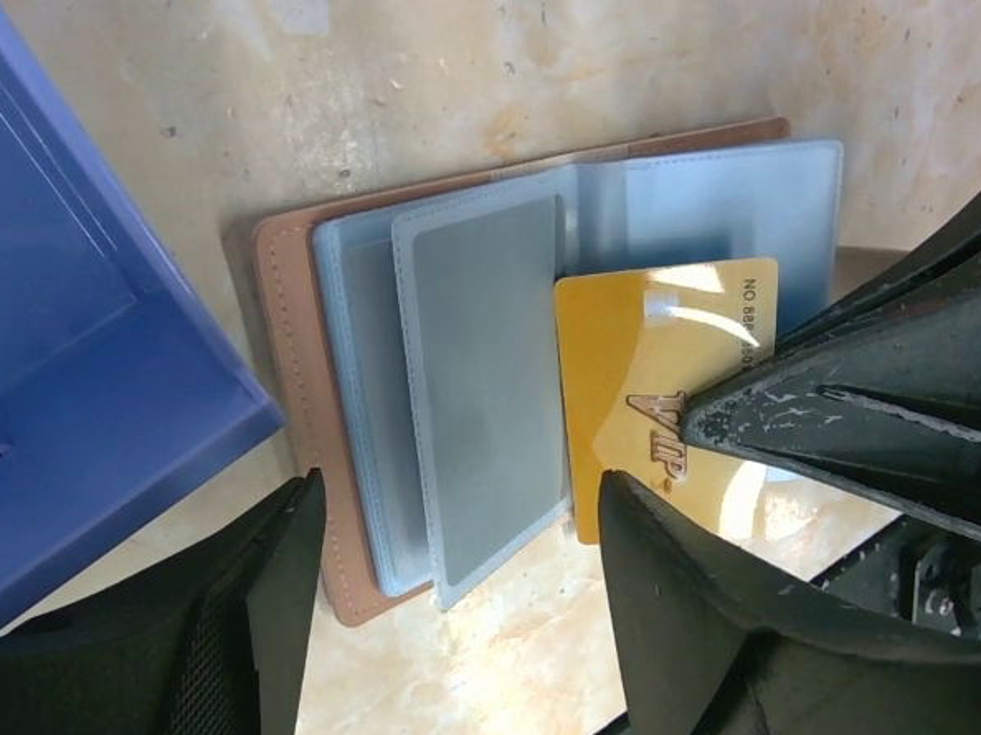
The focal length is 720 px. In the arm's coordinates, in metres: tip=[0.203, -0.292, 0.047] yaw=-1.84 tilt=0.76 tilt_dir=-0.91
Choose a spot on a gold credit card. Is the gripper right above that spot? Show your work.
Gold credit card: pixel (668, 326)
Where the gripper would land: (418, 460)
Offset right in the image ≈ 0.065 m
Offset up in the image ≈ 0.027 m
Image right, in the arm's axes = (cos(yaw), sin(yaw)) = (cos(-1.84), sin(-1.84)) = (-0.266, -0.964)
Image up, in the arm's axes = (-sin(yaw), cos(yaw)) = (0.964, -0.266)
Move = offset right * image right + offset up * image up = 0.065 * (-0.266, -0.964) + 0.027 * (0.964, -0.266) = (0.009, -0.070) m
Goal = tip + move = (0.203, -0.292) + (0.009, -0.070) = (0.212, -0.362) m
Distance to move = sqrt(0.009^2 + (-0.070)^2) = 0.071 m
Lined up (within 0.02 m)? 0.071 >= 0.02, so no
